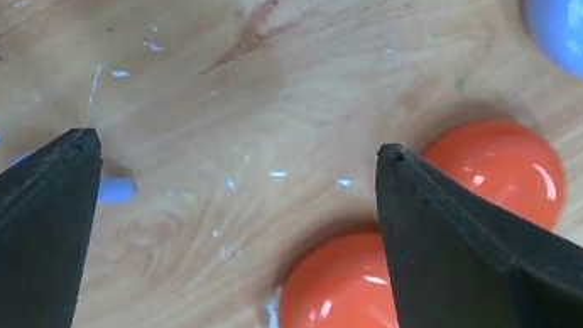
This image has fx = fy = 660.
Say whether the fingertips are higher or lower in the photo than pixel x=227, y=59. lower
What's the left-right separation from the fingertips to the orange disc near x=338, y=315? 3.0 centimetres to the right
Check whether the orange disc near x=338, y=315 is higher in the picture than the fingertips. no
